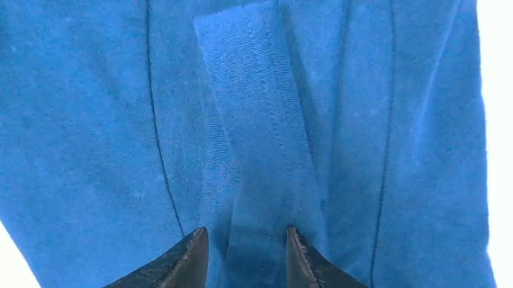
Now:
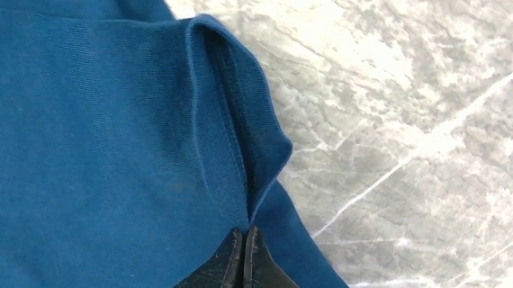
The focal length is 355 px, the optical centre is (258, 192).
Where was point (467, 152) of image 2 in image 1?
out of view
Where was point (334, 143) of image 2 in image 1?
out of view
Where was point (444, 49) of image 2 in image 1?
out of view
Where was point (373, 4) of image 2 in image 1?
out of view
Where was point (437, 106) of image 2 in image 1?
out of view
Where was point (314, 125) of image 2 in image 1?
out of view
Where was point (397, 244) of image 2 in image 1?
out of view
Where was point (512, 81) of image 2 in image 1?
out of view
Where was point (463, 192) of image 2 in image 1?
out of view
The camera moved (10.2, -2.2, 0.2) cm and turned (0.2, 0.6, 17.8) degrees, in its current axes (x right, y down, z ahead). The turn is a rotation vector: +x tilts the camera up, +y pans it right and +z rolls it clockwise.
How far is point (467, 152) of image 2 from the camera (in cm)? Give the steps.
Same point in image 1: out of view, so can't triangulate
Depth by eye ≈ 19.3 cm
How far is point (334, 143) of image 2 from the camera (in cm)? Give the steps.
Same point in image 1: out of view, so can't triangulate
Depth by eye ≈ 17.9 cm
